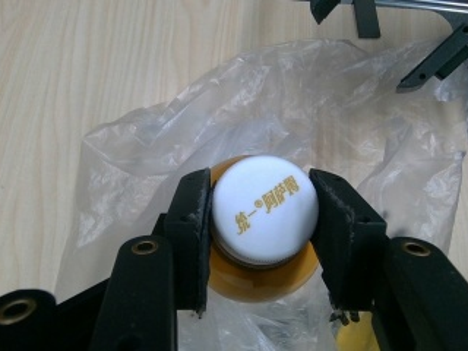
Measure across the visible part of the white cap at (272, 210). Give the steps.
Real size ≈ 2.9 cm
Opposite edges: (212, 210), (318, 210)
Size in pixels = 318 − 212 = 106 px
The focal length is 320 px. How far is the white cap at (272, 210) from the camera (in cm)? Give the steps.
Depth = focal length × real size / size in pixels = 320 × 2.9 / 106 = 8.8 cm
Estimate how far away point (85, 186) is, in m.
0.207
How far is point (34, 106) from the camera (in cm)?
27.9
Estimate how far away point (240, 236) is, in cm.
8.3
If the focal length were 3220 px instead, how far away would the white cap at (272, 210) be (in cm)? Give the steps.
Depth = focal length × real size / size in pixels = 3220 × 2.9 / 106 = 88.1 cm
